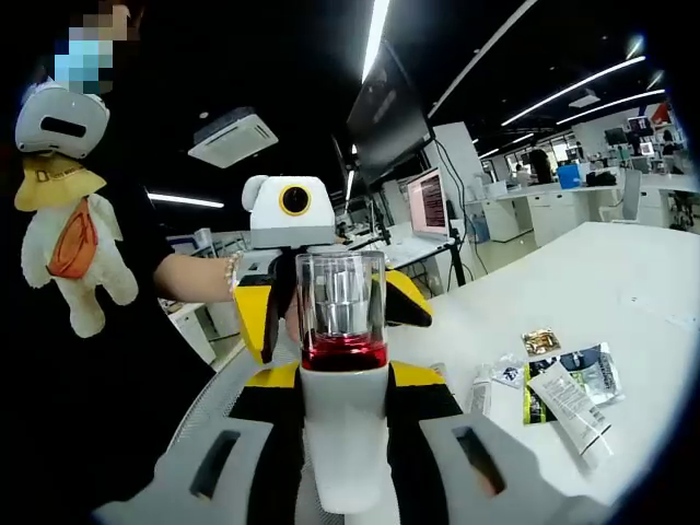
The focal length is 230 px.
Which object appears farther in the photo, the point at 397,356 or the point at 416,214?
the point at 416,214

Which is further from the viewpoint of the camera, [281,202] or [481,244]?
[481,244]

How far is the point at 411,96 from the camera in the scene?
0.487m

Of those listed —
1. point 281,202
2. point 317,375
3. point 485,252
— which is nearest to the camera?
point 317,375

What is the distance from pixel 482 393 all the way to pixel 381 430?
237mm

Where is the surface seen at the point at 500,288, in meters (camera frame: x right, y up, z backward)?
(0.423, -0.069, -0.532)

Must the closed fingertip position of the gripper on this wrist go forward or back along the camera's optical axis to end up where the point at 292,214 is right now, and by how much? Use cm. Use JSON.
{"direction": "forward", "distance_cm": 6.1}

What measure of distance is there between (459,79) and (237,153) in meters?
3.502

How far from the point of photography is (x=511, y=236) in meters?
3.084

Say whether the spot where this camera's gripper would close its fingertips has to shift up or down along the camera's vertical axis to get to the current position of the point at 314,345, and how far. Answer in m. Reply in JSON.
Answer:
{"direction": "up", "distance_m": 0.022}

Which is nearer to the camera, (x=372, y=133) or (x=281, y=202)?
(x=281, y=202)

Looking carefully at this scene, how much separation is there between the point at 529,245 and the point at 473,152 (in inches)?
99.47

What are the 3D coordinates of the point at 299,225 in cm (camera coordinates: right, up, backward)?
(-4.0, 3.1, -19.1)

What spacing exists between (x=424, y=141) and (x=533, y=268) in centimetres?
49.5

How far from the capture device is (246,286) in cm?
13.4

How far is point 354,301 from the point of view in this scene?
0.085 metres

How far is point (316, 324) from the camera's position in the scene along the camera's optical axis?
88 millimetres

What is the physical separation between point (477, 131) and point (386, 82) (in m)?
5.606

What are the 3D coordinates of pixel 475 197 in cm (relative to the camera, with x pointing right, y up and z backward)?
(233.0, 118.9, -360.3)

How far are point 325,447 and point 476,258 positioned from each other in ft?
11.321

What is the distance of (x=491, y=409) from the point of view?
0.713 feet

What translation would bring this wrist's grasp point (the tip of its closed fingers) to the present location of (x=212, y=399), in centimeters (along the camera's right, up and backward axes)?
(-17.6, -11.3, -8.4)

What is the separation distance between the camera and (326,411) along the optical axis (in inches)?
3.22

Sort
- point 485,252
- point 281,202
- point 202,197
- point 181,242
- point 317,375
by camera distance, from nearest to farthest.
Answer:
point 317,375, point 281,202, point 485,252, point 202,197, point 181,242

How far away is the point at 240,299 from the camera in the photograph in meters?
0.121

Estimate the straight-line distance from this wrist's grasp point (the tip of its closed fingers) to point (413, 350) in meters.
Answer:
0.365

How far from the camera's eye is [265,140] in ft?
8.864
